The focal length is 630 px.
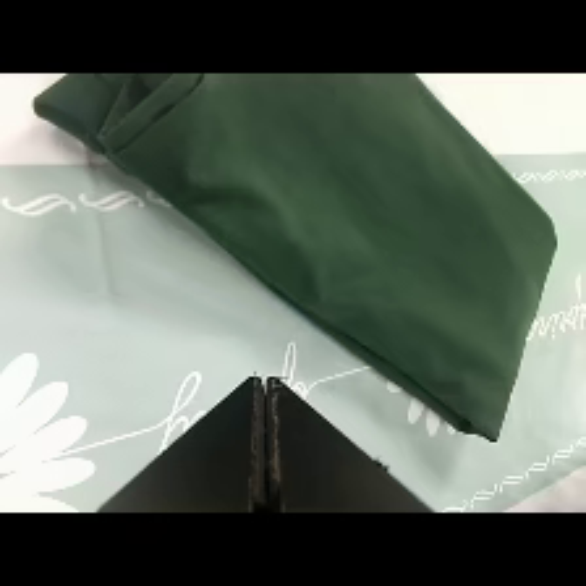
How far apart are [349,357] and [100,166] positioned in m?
0.182

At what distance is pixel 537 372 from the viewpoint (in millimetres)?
493

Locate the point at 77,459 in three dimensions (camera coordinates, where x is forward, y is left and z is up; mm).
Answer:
(286, 89, -71)

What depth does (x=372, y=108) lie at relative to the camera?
38.8 cm

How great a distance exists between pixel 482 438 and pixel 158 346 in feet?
0.856

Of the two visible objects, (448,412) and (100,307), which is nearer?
(100,307)

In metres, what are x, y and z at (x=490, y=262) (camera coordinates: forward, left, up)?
(0.447, -0.155, 0.029)

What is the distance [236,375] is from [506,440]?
240mm

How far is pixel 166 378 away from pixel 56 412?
55 millimetres

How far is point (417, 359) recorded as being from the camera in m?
0.400

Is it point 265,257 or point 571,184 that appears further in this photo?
point 571,184

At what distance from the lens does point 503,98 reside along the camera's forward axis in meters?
0.488

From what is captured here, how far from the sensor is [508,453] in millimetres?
467

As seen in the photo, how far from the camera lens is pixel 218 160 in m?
0.319

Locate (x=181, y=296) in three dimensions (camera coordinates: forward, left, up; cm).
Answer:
(32.2, 4.7, 0.3)

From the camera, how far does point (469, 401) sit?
42.1 cm

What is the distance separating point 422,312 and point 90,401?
0.215m

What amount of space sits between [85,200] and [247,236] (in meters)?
0.086

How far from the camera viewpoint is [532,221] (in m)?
0.487

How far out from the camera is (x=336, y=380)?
0.376 meters

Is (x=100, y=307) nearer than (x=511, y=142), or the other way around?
(x=100, y=307)
